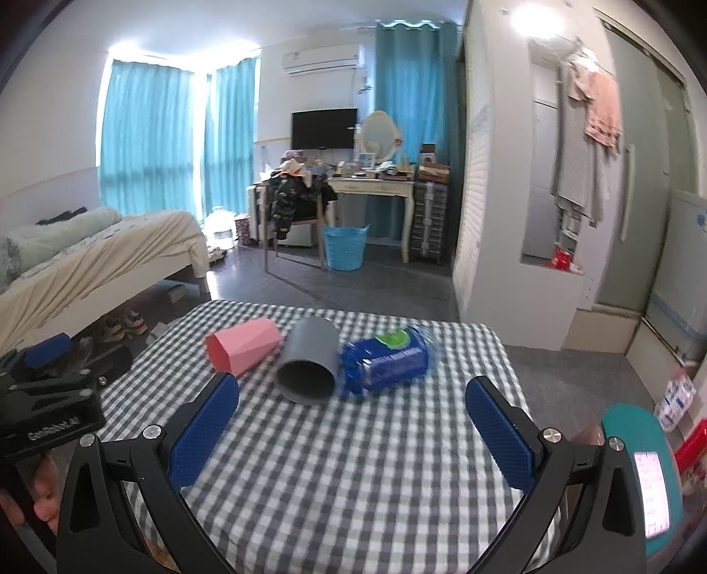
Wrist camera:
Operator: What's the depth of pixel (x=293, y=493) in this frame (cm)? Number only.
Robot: 19.6
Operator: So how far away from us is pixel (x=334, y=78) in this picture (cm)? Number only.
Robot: 217.4
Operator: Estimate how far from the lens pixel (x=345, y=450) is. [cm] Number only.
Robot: 24.5
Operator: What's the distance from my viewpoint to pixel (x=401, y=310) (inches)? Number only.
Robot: 63.6
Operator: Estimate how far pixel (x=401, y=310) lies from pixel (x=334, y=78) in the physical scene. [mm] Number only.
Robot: 2478
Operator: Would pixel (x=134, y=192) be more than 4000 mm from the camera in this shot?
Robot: No.
